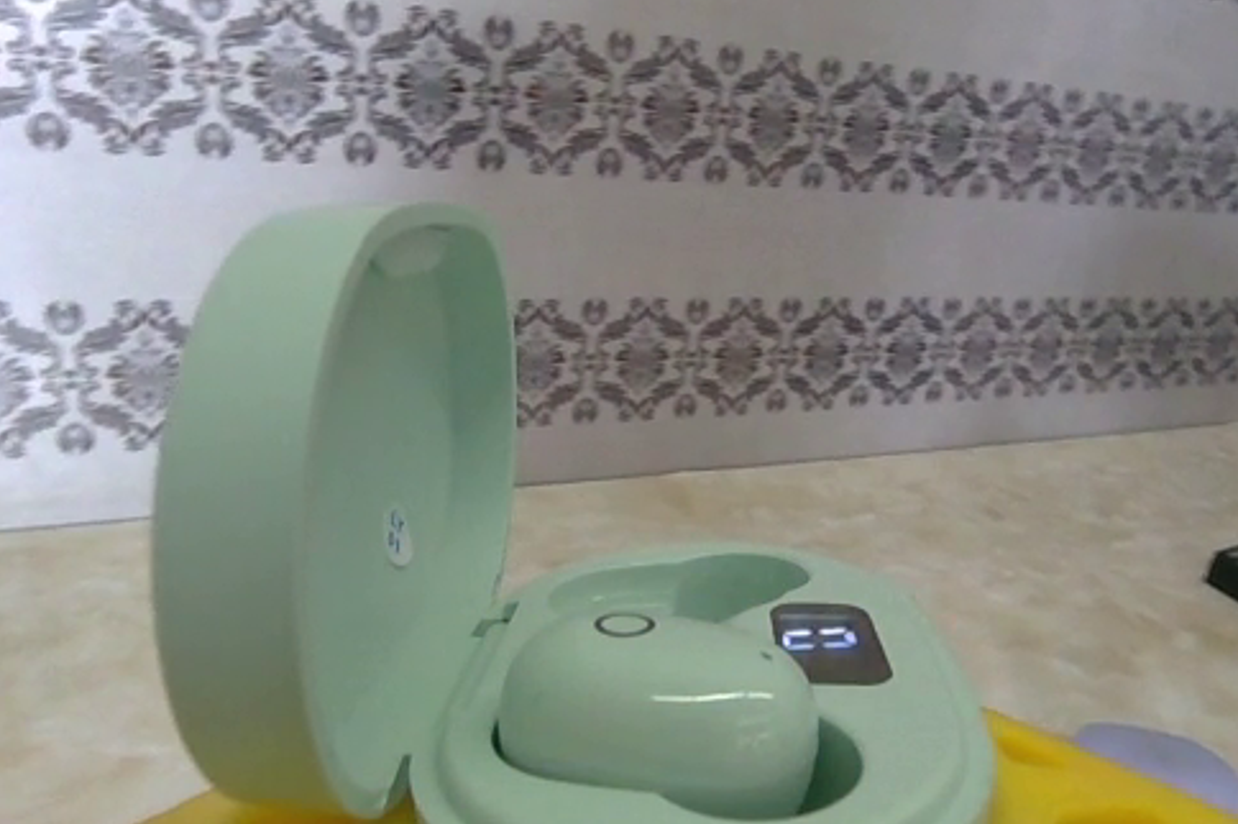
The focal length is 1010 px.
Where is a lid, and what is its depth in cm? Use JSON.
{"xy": [356, 543], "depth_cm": 7.5}
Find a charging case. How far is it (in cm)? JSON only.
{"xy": [367, 669], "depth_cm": 7.1}
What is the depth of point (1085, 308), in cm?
68.8
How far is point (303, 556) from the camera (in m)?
0.049
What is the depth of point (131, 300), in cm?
43.2
